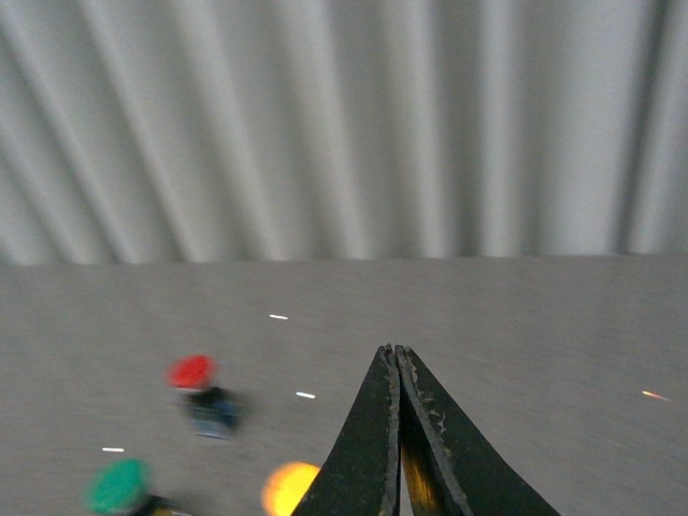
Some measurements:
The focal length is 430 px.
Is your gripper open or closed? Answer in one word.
Closed
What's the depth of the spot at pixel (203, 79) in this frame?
22.9 in
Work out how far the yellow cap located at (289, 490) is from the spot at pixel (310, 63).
18.9 in
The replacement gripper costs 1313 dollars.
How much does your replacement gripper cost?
1313 dollars
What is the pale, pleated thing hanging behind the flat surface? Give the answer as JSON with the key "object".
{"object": "curtain"}
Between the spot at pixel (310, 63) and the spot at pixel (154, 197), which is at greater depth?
the spot at pixel (154, 197)
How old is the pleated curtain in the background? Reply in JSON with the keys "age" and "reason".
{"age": null, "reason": "The photo can't show how old the curtain is."}
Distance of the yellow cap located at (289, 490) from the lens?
11.3 in
